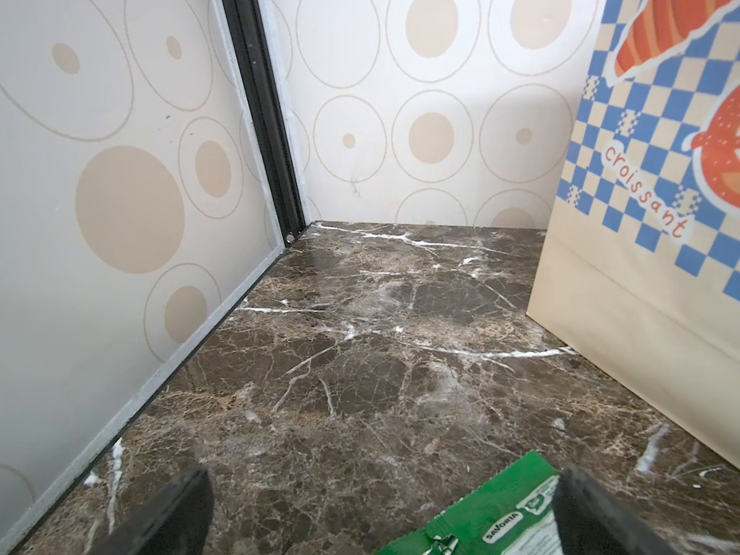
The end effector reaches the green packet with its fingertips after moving 4 cm right, 8 cm down and 2 cm forward.
